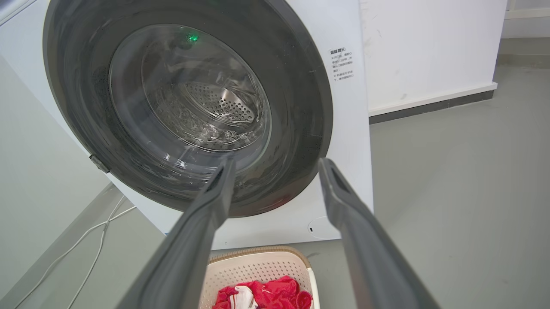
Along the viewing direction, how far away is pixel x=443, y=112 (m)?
0.92 m
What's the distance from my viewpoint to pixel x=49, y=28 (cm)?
29 cm
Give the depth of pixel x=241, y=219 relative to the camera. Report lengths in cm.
57 cm
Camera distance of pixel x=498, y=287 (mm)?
411 mm
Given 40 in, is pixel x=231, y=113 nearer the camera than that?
yep
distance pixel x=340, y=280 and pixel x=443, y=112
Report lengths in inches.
33 in
